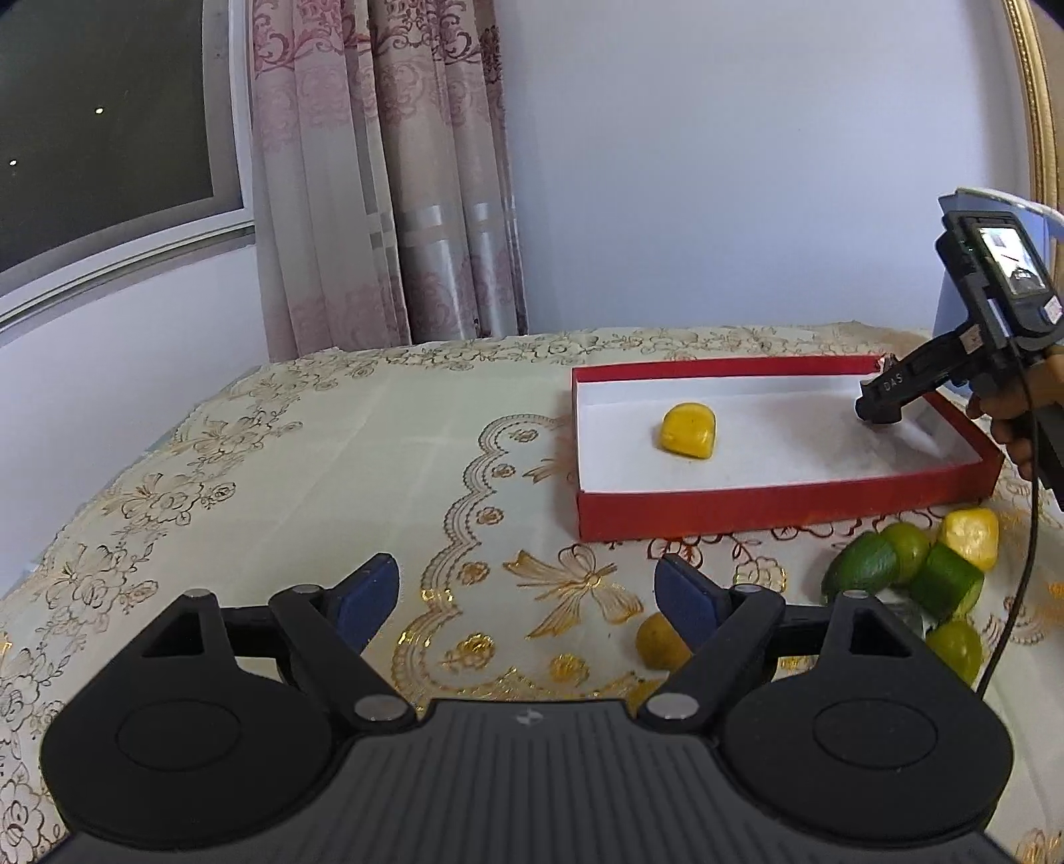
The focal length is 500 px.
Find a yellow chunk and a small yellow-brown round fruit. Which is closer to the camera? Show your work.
Yellow chunk: at (689, 427), depth ~ 33.3 cm
Small yellow-brown round fruit: at (659, 646), depth ~ 19.0 cm
Compare the depths: 19.0 < 33.3
Closer: small yellow-brown round fruit
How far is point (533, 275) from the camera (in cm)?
131.2
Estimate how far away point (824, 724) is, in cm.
5.0
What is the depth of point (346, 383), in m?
0.532
